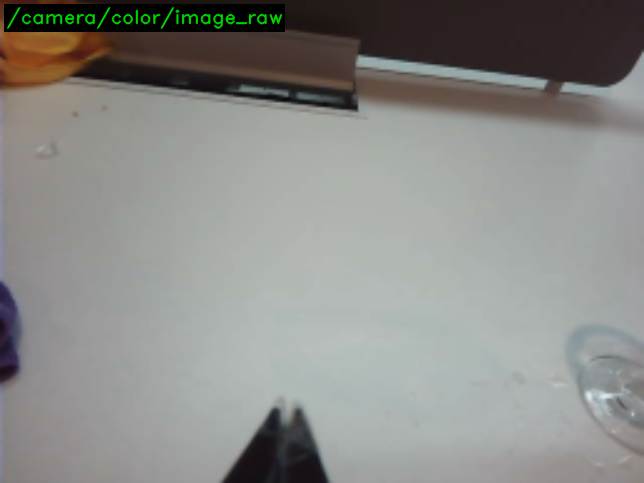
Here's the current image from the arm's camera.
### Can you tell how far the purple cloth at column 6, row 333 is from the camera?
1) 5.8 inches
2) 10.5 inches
2)

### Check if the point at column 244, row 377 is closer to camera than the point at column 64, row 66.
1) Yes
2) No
1)

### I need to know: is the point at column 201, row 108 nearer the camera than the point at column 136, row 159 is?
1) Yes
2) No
2)

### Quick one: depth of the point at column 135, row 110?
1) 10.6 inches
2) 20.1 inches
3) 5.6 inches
2)

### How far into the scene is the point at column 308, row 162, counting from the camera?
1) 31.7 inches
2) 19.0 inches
2)

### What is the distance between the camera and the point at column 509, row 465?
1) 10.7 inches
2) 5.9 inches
1)

